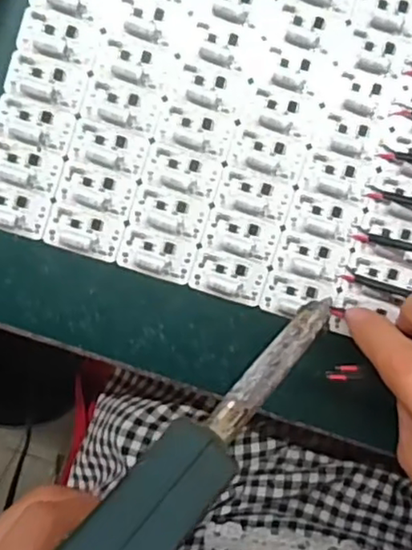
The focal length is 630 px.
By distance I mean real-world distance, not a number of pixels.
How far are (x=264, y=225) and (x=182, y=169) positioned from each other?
46mm

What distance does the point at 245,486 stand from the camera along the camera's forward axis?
14.37 inches

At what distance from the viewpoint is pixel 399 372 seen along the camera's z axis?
24.6 centimetres

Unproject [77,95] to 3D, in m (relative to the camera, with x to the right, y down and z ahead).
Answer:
(-0.058, -0.082, 0.290)

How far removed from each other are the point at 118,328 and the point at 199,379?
4.6 centimetres

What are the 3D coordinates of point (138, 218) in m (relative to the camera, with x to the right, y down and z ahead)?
(-0.031, -0.026, 0.295)

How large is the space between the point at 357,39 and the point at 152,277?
0.477ft

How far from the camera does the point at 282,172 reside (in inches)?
11.59

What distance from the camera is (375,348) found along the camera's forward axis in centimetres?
25.7

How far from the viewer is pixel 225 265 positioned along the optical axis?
29.8 centimetres

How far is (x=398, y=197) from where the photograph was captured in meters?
0.293

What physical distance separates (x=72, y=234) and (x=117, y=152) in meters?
0.043

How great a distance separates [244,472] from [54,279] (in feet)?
0.536

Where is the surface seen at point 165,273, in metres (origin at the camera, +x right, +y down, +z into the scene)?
(-0.018, -0.001, 0.296)

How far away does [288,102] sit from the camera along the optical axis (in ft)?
0.955

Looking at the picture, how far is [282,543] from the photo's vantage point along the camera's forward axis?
0.349 meters

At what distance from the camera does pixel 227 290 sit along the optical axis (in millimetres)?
294
